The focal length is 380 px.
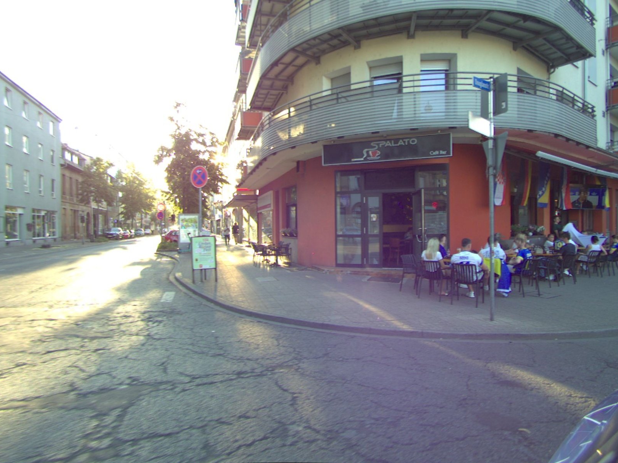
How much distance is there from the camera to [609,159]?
16124 millimetres

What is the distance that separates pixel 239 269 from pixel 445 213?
266 inches

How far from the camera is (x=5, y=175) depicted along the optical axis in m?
29.5

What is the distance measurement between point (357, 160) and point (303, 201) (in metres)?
3.55

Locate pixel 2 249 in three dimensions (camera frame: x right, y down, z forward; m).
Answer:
(-22.15, 1.25, 26.52)

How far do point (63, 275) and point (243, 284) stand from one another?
658 centimetres

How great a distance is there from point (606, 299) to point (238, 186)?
64.1 feet

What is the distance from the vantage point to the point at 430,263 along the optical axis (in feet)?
26.3

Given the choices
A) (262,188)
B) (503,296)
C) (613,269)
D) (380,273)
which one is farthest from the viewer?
(262,188)

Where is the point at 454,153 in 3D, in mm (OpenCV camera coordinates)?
(4178, -2172, 11284)

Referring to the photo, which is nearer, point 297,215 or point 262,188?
point 297,215

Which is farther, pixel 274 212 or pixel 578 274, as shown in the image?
pixel 274 212

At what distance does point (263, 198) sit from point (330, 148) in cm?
1102

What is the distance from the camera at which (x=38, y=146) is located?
120ft

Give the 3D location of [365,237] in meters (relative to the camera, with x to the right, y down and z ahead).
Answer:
(1.73, 0.19, 12.00)

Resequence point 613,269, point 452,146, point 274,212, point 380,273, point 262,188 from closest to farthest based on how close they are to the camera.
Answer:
point 452,146, point 380,273, point 613,269, point 274,212, point 262,188

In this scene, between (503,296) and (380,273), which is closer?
(503,296)

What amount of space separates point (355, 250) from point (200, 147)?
63.0ft

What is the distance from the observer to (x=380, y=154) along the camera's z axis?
10.5 meters

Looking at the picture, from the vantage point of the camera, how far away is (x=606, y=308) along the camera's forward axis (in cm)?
722

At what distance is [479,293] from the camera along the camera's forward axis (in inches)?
294

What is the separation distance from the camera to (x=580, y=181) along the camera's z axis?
16.1 m

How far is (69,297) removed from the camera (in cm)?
826
